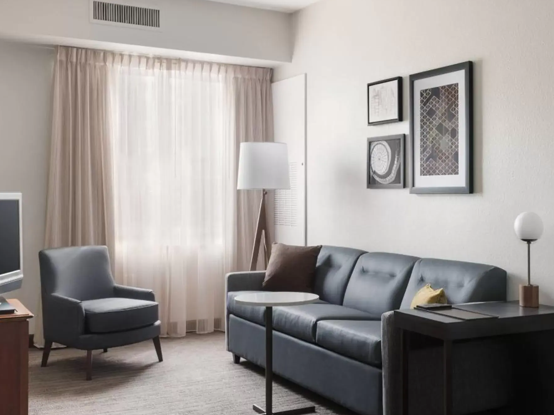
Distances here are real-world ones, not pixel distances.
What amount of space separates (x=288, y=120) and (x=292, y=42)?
69cm

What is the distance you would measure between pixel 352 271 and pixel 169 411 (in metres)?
1.63

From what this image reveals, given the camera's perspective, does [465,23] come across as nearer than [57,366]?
Yes

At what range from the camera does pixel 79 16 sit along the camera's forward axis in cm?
536

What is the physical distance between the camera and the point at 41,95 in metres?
5.70

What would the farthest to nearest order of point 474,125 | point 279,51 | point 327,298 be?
point 279,51, point 327,298, point 474,125

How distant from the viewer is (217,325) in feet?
20.9

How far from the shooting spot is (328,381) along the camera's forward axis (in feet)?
12.4

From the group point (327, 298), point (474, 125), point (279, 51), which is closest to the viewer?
point (474, 125)

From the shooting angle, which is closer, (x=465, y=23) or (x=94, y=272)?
(x=465, y=23)

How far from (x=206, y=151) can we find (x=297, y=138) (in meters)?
0.84

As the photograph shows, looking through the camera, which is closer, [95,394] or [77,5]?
[95,394]

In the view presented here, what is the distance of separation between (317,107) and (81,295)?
2.45 m

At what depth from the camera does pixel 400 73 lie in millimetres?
4775

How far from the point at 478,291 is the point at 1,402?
2.56 meters

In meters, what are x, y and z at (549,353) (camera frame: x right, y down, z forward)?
(1.38, 0.74, 3.40)

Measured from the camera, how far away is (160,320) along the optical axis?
6015 mm

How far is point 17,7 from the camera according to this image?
5.14 meters

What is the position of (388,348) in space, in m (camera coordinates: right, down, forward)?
(0.54, 0.69, 3.28)

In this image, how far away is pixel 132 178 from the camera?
592cm

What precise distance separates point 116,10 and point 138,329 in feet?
8.28

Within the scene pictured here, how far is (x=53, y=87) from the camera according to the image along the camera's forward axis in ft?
18.5

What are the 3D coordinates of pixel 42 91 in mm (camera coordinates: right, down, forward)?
(-1926, -950, 5704)
